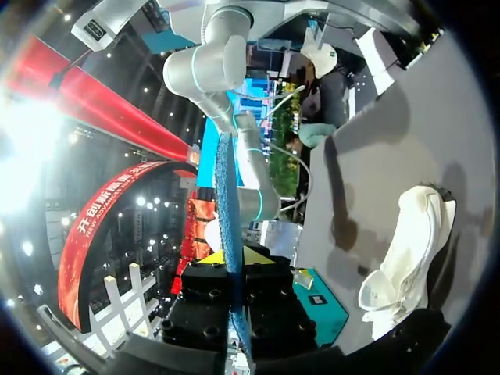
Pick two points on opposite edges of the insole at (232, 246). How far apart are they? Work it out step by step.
True span ≈ 1.1 cm
Endpoints: (222, 248), (243, 246)
Span in the image = √((243 - 222)² + (248 - 246)²) = 21 px
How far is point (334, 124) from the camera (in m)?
1.981
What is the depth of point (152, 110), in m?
4.861
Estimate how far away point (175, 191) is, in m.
6.729
